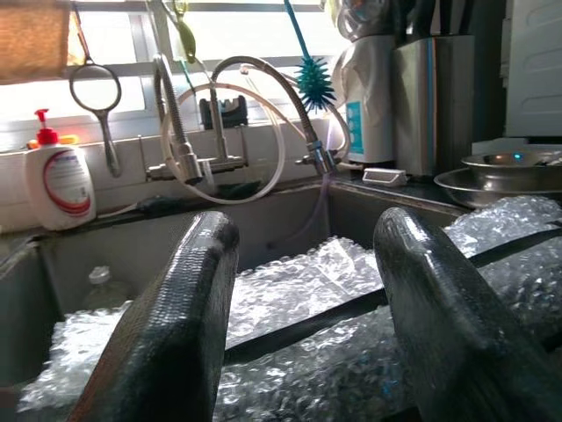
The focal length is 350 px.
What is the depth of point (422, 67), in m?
0.564
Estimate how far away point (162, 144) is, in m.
0.603
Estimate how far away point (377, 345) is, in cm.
18.5
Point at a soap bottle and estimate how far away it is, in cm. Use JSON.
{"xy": [59, 186], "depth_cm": 55.7}
